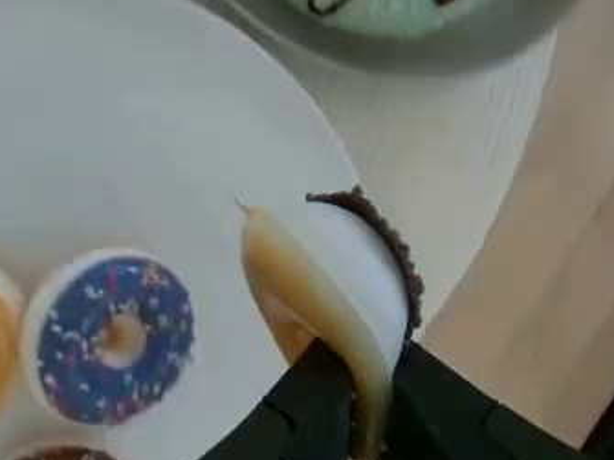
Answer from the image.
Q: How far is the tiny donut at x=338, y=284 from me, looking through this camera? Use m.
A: 0.092 metres or so.
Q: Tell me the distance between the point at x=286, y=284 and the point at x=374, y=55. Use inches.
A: About 4.3 inches.
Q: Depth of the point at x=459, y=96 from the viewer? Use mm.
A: I'd say 226 millimetres.
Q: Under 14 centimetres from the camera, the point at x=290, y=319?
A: Yes.
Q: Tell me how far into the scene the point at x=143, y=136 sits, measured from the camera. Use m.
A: Depth: 0.169 metres.
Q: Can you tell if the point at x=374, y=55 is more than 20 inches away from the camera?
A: No.
